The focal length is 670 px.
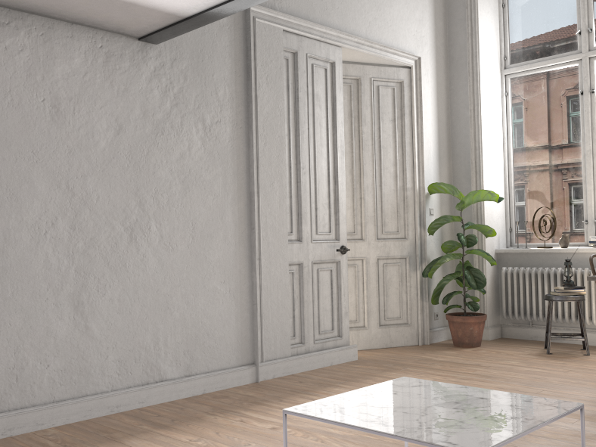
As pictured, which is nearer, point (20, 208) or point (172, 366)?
point (20, 208)

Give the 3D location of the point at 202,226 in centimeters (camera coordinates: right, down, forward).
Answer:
(-69, 2, 483)

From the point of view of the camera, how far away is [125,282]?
434 cm

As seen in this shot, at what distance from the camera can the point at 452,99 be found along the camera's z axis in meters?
7.37

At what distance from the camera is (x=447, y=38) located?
292 inches

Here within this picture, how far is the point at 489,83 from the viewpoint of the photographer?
7299 millimetres

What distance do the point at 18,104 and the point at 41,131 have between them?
0.20 meters

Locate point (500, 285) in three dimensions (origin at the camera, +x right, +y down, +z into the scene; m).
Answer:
(2.16, 0.66, 7.28)

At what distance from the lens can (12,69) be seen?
3837mm

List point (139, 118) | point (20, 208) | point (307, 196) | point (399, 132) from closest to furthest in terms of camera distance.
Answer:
point (20, 208), point (139, 118), point (307, 196), point (399, 132)

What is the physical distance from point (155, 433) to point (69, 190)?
5.07 feet

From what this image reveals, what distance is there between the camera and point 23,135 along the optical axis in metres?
3.87

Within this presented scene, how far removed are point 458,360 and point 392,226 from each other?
1504 mm

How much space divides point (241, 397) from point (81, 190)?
1.78 metres

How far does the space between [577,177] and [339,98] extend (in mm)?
2714

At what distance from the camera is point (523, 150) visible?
736cm

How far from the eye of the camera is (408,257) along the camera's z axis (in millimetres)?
6798

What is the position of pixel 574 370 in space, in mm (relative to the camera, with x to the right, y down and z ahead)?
(2181, 1160, 5412)

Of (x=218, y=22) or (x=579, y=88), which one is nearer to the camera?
(x=218, y=22)

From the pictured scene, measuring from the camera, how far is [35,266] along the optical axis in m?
3.89

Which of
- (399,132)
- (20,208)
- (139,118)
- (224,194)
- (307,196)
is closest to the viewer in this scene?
(20,208)

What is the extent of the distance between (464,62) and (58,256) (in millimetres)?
4982

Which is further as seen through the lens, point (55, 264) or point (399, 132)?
point (399, 132)
